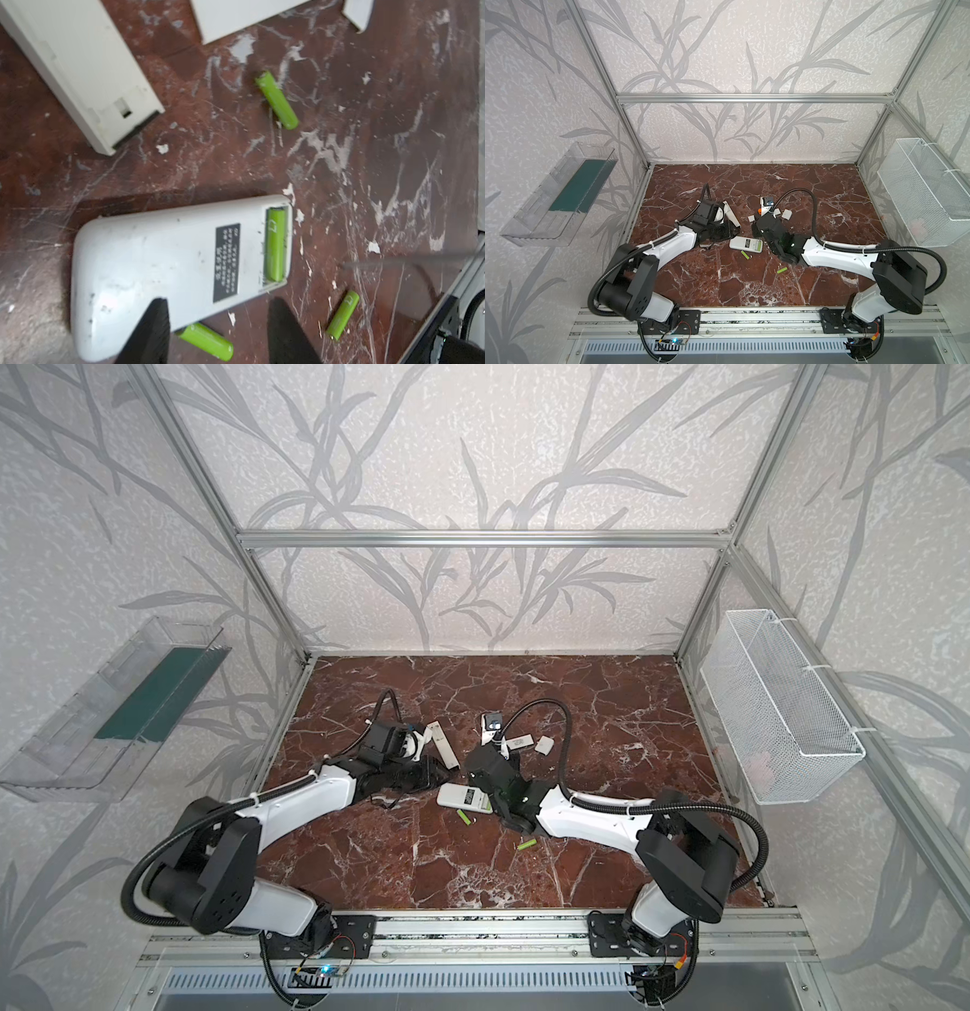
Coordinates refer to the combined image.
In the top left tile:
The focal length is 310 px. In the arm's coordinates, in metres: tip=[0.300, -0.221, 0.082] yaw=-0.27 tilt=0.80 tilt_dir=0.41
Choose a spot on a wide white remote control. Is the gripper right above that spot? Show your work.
Wide white remote control: at (161, 271)
Going straight down, the gripper lands at: (137, 263)
Offset right in the picture ≈ 0.012 m
Offset up in the picture ≈ -0.006 m
Picture right, in the arm's axes = (cos(yaw), sin(yaw)) = (cos(-0.27), sin(-0.27)) = (0.964, -0.267)
Picture up, in the arm's axes = (-sin(yaw), cos(yaw)) = (0.267, 0.964)
Move = offset right × picture right + offset up × picture up = 0.012 × (0.964, -0.267) + (-0.006) × (0.267, 0.964) = (0.010, -0.009) m
New position = tip + move = (0.300, -0.221) + (0.010, -0.009) = (0.310, -0.230) m
Length of the move = √(0.010² + (-0.009)²) = 0.013 m
Lined up (within 0.02 m)? 0.013 < 0.02, so yes
